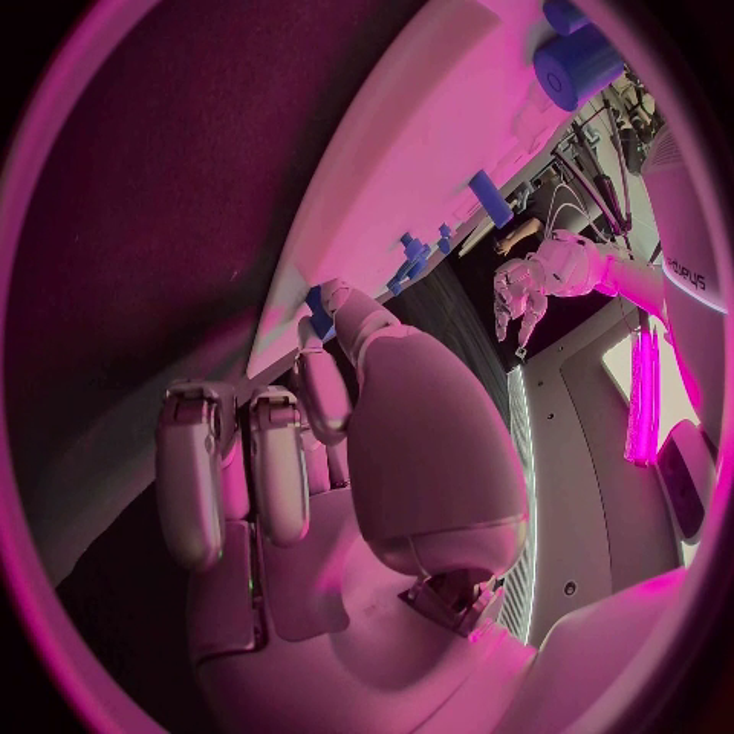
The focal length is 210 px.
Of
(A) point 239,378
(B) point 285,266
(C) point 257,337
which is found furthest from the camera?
(A) point 239,378

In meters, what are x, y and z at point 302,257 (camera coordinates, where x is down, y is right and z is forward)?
(-0.038, -0.026, 0.083)

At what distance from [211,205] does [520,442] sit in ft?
7.267

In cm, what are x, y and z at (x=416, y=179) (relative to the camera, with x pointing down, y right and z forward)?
(-6.6, 2.4, 7.4)

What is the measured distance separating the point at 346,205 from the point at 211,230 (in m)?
0.046

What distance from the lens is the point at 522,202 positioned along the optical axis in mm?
917

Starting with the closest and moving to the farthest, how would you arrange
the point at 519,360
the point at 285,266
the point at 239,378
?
the point at 285,266 < the point at 239,378 < the point at 519,360

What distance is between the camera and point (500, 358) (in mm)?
2288

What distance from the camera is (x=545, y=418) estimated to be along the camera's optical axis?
1.463 metres

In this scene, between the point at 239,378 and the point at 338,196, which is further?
the point at 239,378

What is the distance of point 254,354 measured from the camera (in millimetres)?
138

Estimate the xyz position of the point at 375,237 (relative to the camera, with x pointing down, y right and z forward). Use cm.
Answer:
(-5.3, 0.7, 9.7)

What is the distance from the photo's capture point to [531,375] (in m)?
1.984

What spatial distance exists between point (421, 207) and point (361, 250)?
4.5 centimetres

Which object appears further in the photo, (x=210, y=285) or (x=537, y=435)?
(x=537, y=435)

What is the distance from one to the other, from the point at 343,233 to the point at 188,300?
0.064 m

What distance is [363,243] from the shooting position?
0.308 feet

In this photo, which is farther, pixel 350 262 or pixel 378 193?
pixel 350 262

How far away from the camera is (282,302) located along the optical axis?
111 mm

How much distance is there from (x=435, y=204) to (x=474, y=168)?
3.7 cm

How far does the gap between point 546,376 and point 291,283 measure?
2.701m

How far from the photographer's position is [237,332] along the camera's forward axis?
0.351 ft

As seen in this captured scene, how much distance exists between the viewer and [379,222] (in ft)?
0.284
